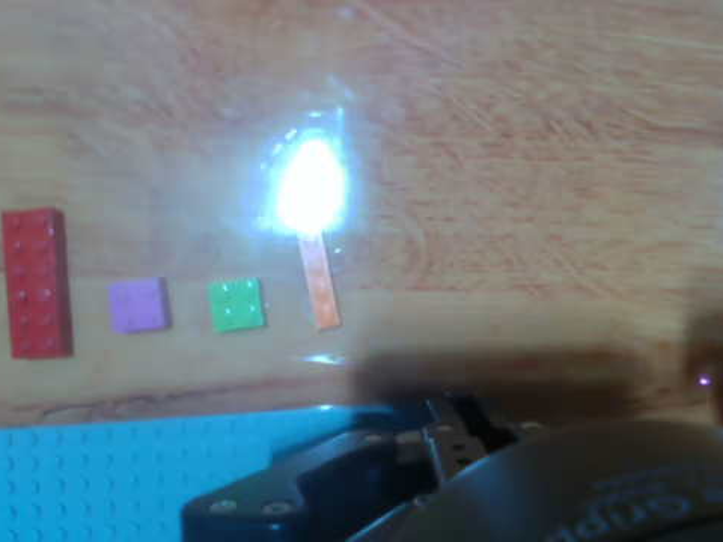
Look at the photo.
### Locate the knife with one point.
Knife not found

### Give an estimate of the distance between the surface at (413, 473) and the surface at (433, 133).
0.127 m

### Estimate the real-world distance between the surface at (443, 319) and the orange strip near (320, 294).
0.042 m

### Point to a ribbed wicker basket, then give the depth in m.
No ribbed wicker basket visible

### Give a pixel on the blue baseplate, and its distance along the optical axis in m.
(59, 467), 0.220 m

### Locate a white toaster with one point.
No white toaster in view

